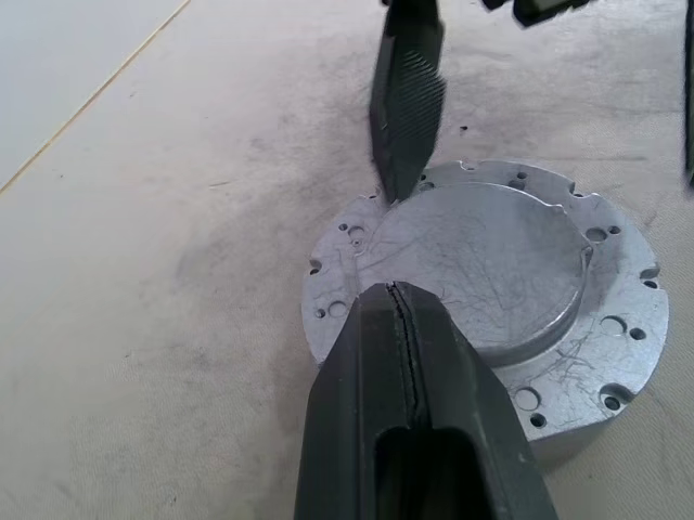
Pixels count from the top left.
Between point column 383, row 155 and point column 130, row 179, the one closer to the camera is point column 383, row 155.
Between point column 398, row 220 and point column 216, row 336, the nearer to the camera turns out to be point column 398, row 220.
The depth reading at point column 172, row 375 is 6.4 inches.
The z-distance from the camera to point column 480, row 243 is 4.8 inches.
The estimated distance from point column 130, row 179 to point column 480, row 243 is 8.2 inches.
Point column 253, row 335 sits 6.6 inches from the camera.
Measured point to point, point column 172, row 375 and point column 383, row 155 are 4.5 inches apart.
